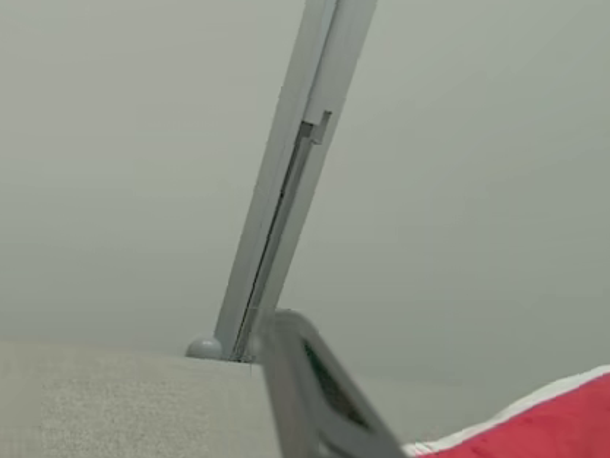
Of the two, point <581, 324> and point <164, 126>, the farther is point <581, 324>.
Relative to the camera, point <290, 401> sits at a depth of 9.1 cm.
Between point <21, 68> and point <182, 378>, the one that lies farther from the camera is point <21, 68>.
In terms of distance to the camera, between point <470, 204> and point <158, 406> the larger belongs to point <470, 204>.
